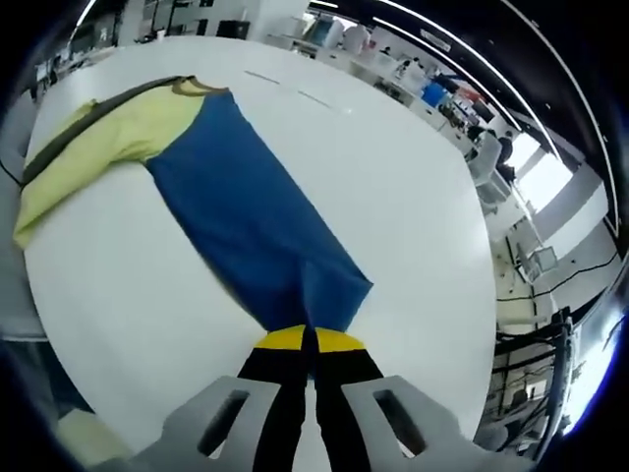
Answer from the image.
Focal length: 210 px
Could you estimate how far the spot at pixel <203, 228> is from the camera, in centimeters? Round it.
15 centimeters.
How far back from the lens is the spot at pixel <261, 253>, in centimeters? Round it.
16 centimeters.
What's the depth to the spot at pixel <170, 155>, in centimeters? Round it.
18 centimeters.
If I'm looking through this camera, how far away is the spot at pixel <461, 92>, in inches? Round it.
132 inches.
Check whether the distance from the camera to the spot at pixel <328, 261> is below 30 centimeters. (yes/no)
Yes.
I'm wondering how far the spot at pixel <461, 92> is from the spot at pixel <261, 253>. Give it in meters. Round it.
6.36 meters.
